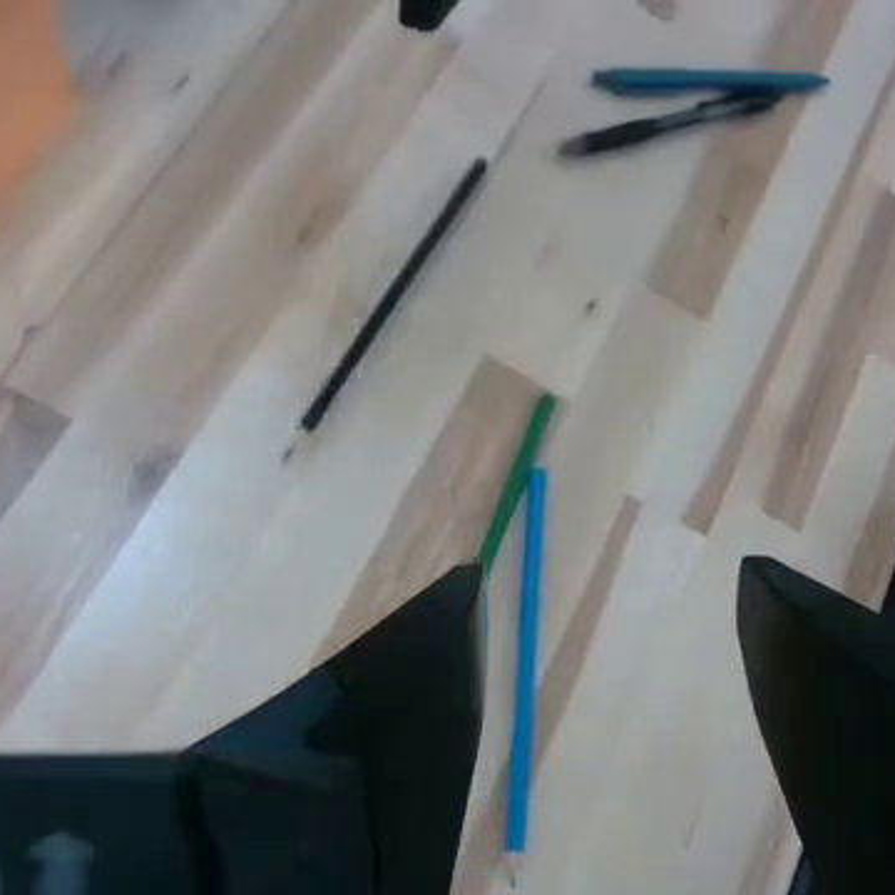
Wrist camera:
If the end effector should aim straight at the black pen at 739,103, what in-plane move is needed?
Right by 4.0 in and up by 3.4 in
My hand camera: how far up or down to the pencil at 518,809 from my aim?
Down by 7.7 in
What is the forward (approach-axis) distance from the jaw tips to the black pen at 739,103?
Approx. 15.3 in
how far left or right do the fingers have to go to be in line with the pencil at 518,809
Left by 0.7 in
